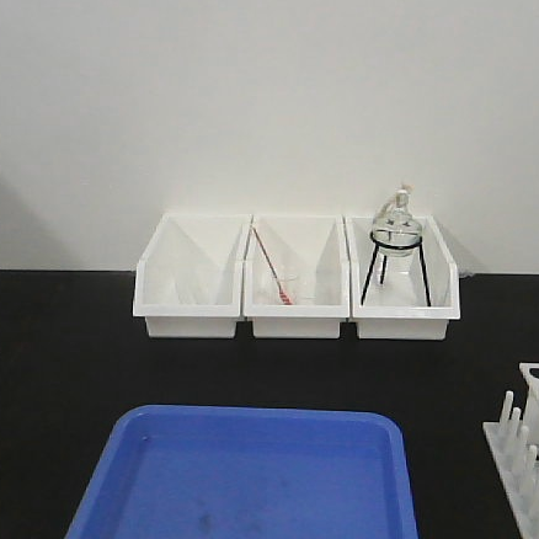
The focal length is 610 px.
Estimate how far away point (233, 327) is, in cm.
90.0
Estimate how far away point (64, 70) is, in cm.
96.8
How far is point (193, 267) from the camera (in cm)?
108.2
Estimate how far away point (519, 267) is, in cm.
109.5
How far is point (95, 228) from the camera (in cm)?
107.2
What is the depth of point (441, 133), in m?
0.988
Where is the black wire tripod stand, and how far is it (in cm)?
(428, 297), 99.4 cm
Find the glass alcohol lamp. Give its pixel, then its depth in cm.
(400, 233), 94.7 cm
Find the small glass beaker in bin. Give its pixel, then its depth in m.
(287, 281), 1.044 m
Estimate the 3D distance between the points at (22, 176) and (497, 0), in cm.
82.5
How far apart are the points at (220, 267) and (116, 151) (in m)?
0.267
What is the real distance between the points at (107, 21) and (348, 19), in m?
0.372
